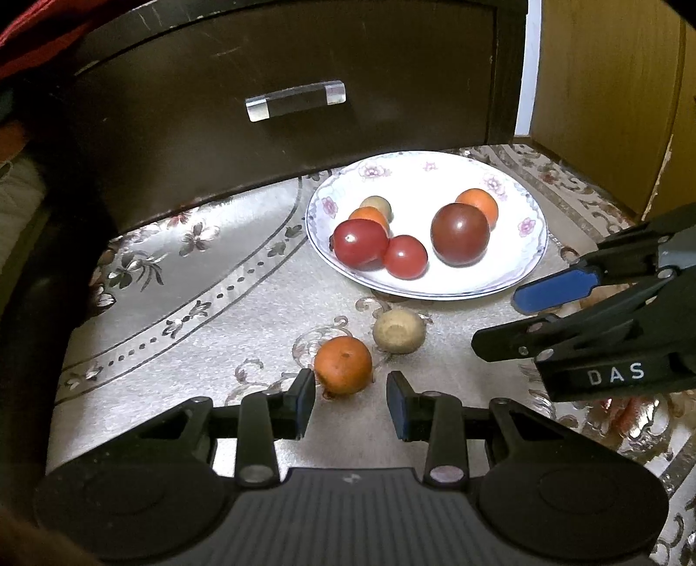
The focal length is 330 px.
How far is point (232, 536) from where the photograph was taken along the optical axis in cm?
4.1

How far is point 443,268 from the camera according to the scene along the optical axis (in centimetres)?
21.6

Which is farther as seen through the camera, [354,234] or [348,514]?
[354,234]

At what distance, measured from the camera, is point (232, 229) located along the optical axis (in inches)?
10.85

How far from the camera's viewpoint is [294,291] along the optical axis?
0.736 ft

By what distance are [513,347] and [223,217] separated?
0.879ft

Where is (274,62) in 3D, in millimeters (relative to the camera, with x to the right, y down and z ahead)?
(-66, -208, 220)

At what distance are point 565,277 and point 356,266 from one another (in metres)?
0.124

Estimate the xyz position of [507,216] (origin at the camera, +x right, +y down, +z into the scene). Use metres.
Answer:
(0.128, -0.069, 0.235)

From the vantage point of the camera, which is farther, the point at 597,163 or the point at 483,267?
the point at 597,163

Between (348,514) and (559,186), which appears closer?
(348,514)

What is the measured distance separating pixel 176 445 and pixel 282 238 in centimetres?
21.6

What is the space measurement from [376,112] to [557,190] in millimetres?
209

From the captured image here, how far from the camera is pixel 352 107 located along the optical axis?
0.273 meters

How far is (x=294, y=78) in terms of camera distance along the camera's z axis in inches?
9.34

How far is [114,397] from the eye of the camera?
0.561 feet

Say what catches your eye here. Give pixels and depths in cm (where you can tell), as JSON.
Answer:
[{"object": "white flowered plate", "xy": [436, 174], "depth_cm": 27.7}, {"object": "patterned cloth", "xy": [195, 305], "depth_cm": 22.2}, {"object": "clear handle", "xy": [295, 100]}, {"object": "orange fruit", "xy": [344, 366], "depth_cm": 15.9}, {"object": "dark red tomato", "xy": [460, 234], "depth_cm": 19.4}, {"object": "tan fruit", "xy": [400, 330], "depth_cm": 17.3}]

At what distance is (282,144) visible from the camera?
283 millimetres
